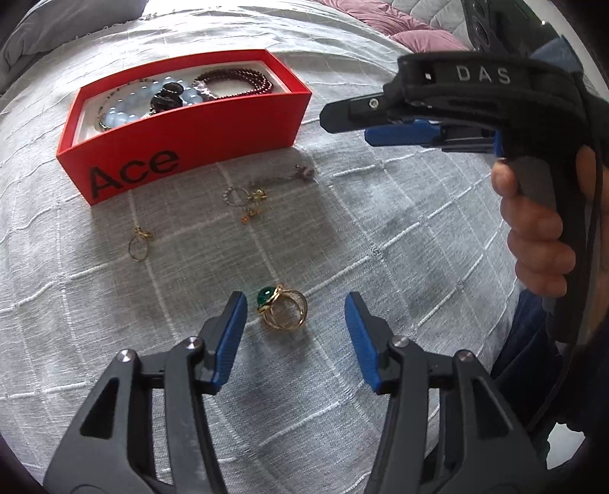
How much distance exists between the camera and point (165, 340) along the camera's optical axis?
0.109 metres

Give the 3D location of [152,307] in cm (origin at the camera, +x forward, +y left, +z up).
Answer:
(11.5, 8.4, -4.1)

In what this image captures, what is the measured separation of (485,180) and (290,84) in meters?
0.327

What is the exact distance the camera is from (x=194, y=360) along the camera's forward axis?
69 millimetres

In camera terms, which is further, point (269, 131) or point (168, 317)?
point (269, 131)

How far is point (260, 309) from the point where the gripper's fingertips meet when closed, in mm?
20

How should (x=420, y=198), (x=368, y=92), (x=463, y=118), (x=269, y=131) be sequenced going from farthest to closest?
(x=368, y=92) > (x=420, y=198) > (x=269, y=131) > (x=463, y=118)

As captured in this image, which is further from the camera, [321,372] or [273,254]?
[273,254]

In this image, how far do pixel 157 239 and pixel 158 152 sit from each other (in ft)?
0.184

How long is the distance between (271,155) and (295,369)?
0.507ft

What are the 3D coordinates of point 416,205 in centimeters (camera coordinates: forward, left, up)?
(19.9, -11.6, 3.2)

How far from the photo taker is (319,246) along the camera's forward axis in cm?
15.8

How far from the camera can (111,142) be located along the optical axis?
9.6 centimetres

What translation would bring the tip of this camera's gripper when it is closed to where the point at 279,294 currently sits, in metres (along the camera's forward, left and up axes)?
(0.002, 0.009, 0.003)

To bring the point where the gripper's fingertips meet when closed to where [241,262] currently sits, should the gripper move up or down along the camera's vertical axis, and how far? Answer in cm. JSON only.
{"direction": "up", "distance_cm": 2.0}

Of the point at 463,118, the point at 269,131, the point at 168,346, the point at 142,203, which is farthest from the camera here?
the point at 269,131

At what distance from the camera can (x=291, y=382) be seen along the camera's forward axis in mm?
117

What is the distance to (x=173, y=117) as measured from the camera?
11.0cm

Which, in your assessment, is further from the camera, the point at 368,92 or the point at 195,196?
the point at 368,92

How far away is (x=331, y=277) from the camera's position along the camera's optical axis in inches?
5.92

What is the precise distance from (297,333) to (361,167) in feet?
0.496

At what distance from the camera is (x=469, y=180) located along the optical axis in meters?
0.250

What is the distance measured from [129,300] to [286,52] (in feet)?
1.108

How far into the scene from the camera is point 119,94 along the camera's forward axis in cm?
12.2

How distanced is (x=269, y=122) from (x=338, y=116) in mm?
61

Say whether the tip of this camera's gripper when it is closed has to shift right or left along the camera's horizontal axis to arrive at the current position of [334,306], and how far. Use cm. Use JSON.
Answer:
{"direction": "right", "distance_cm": 2.6}

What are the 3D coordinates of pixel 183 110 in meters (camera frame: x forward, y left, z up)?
(0.109, 0.064, 0.074)
